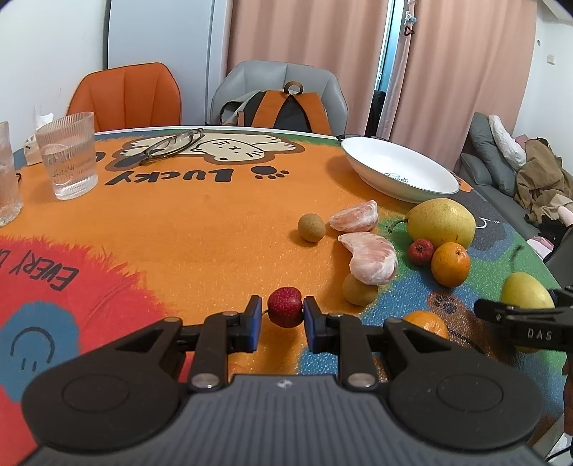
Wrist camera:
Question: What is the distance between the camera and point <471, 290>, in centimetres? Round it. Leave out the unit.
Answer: 22

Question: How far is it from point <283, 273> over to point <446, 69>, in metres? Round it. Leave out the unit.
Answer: 1.93

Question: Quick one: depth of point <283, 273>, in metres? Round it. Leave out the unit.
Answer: 0.22

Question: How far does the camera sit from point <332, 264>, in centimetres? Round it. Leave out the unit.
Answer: 23

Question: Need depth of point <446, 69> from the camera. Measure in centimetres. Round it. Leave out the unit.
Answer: 128

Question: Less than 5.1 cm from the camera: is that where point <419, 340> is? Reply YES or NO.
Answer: NO

